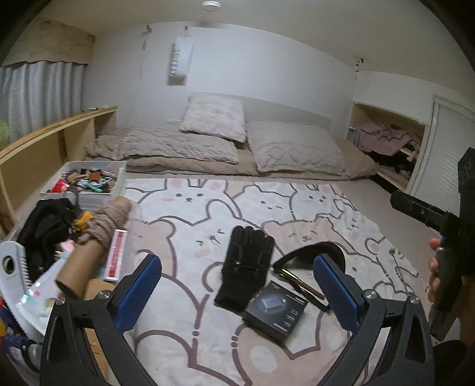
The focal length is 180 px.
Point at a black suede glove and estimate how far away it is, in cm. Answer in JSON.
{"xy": [249, 249], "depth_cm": 47.4}
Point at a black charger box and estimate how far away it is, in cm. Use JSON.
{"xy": [274, 311], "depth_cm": 30.7}
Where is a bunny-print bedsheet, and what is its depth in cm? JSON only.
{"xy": [188, 341], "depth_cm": 27.0}
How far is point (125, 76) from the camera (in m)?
0.865
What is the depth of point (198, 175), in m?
0.872
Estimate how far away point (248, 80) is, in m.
1.075
